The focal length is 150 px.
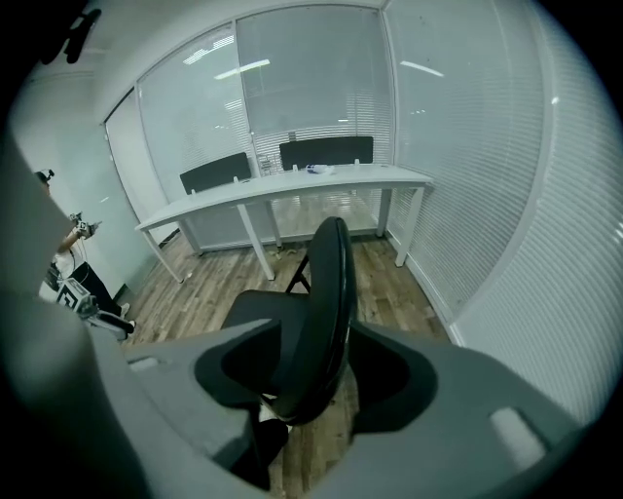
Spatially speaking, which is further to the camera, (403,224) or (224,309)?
(403,224)

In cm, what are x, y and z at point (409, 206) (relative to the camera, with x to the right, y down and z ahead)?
(83.0, -38.5, 109.8)

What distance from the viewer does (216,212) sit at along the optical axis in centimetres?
143.7

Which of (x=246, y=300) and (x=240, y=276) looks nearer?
(x=246, y=300)

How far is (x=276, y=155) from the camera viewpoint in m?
1.129

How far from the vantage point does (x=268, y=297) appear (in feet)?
2.049

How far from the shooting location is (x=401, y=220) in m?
1.266

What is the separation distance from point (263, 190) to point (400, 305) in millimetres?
1157

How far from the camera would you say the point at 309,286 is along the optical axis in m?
0.623

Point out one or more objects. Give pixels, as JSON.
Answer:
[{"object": "backrest", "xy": [329, 291]}]

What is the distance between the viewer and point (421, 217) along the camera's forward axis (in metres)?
0.943

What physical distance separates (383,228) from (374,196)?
0.384 m

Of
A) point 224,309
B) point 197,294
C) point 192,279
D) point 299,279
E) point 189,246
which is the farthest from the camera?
point 189,246

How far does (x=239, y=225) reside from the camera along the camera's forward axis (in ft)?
5.075

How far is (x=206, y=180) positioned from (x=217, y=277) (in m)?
0.978

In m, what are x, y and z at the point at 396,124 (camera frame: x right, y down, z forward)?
(0.728, -1.101, 0.929)

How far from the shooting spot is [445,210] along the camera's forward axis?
0.681 m

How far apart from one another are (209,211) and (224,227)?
818 mm
